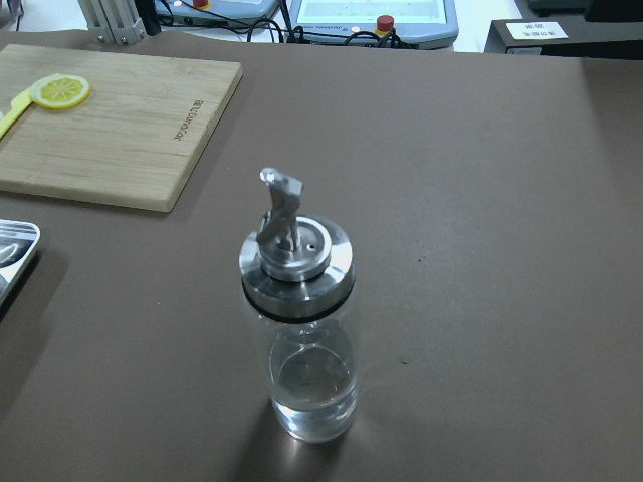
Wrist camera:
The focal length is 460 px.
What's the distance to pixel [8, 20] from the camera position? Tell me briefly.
It's about 0.925 metres away.
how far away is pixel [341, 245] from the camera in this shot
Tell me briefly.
Around 0.207 metres.
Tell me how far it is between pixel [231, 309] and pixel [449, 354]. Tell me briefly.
It's about 0.173 metres.
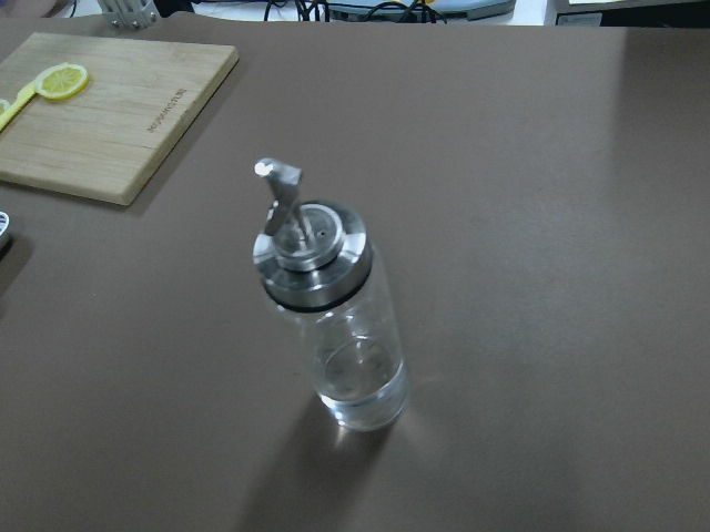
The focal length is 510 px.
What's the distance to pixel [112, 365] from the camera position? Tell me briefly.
It's about 0.396 metres away.
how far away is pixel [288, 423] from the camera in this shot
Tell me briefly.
Around 0.347 metres.
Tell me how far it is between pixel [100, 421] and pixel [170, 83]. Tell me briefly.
It's about 0.378 metres.
